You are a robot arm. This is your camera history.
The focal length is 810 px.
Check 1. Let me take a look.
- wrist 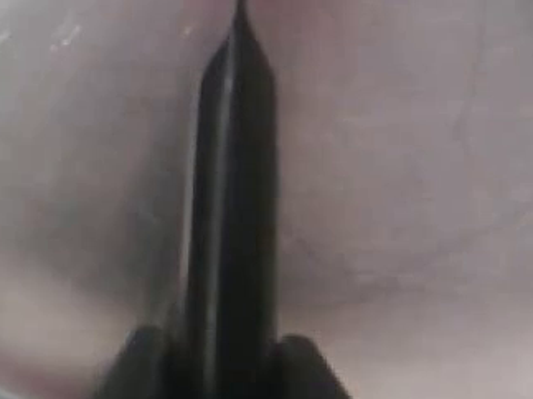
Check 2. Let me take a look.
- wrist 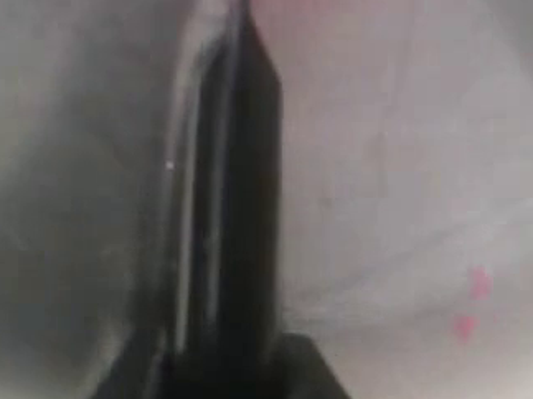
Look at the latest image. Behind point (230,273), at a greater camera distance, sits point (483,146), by 2.6 cm.
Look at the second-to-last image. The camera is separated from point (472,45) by 13.4 cm.
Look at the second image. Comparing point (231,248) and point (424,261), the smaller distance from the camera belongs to point (231,248).
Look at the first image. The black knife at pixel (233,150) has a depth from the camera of 12.1 cm.
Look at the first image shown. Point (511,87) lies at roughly 13.5 cm from the camera.
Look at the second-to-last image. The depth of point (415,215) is 13.5 cm.
